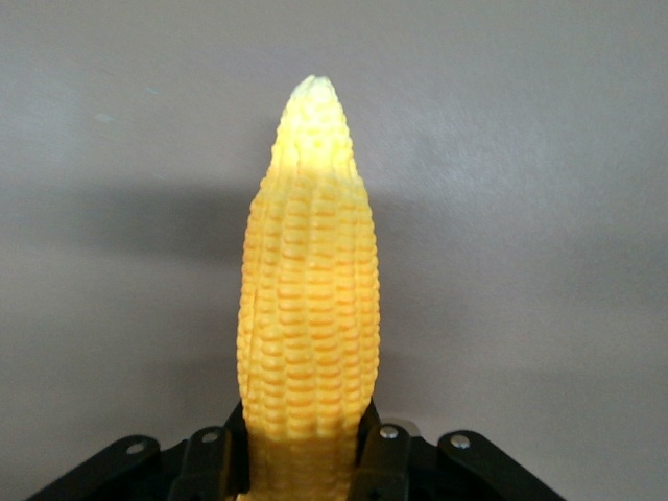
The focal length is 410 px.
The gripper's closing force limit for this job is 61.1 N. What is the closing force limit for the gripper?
61.1 N
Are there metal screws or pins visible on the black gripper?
Yes, there are.
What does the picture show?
The picture shows a yellow ear of corn between the black fingers of a gripper, against a plain grey background.
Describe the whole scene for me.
An ear of yellow corn stands upright between two black gripper fingers at the bottom of the view. Its pale tip points up and is brightly lit. Behind it is a plain grey surface with soft shadows across it.
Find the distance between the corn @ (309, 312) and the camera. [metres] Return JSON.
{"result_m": 0.116}
